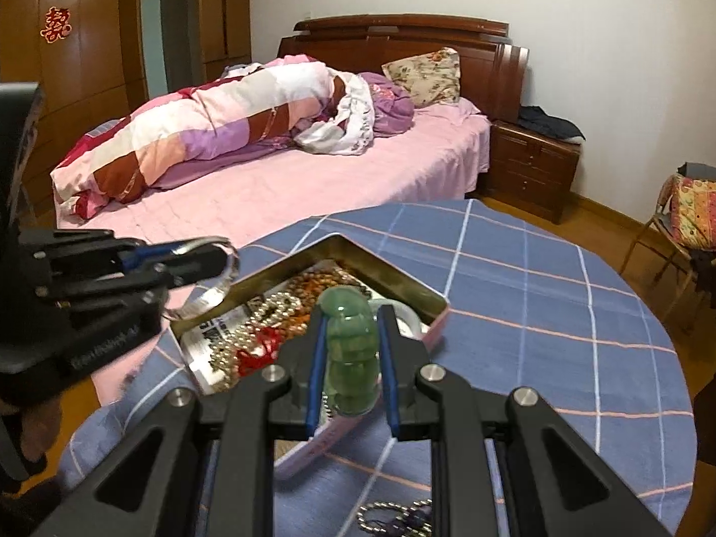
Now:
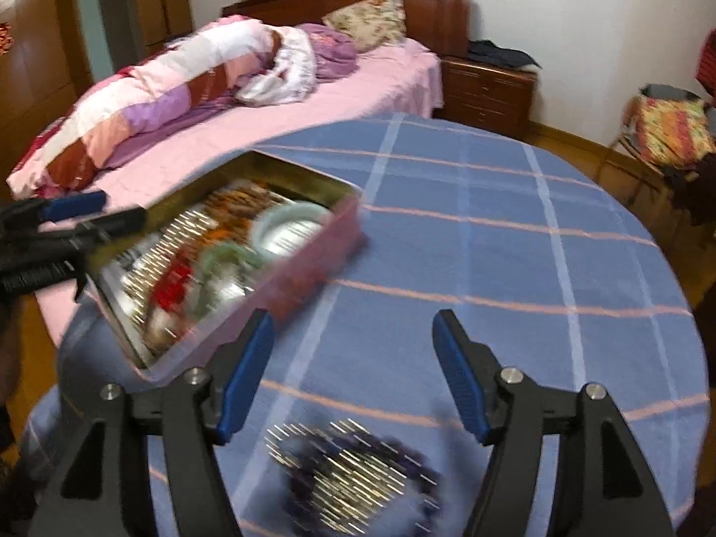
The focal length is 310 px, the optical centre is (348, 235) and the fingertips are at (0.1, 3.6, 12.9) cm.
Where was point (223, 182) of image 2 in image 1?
[309, 262]
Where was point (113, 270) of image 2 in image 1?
[193, 335]
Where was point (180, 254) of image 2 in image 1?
[267, 332]
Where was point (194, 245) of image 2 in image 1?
[280, 325]
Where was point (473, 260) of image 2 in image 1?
[527, 366]
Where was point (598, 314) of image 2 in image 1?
[616, 415]
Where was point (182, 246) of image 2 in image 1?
[269, 324]
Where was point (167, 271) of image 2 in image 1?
[253, 348]
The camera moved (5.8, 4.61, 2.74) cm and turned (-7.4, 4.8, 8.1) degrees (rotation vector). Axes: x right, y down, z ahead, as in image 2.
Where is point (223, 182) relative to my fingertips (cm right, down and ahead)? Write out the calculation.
In image 1: (309, 262)
Lens distortion: too large to triangulate
Depth ≈ 29.0 cm
Right of the camera ≈ -12.6 cm
Down from the camera ≈ -5.3 cm
From the fingertips = (right, down, depth) - fingertips = (-12.6, -5.3, 29.0) - (0.1, 3.6, 12.9) = (-12.7, -8.9, 16.1) cm
Is that point where the fingertips would close? no
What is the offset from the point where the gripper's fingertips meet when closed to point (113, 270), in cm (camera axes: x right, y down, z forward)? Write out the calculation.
In image 1: (193, 335)
Lens distortion: too large to triangulate
Depth ≈ 21.2 cm
Right of the camera ≈ -20.5 cm
Down from the camera ≈ 3.0 cm
From the fingertips = (right, down, depth) - fingertips = (-20.5, 3.0, 21.2) - (0.1, 3.6, 12.9) = (-20.6, -0.6, 8.3) cm
Is that point where the fingertips would close? no
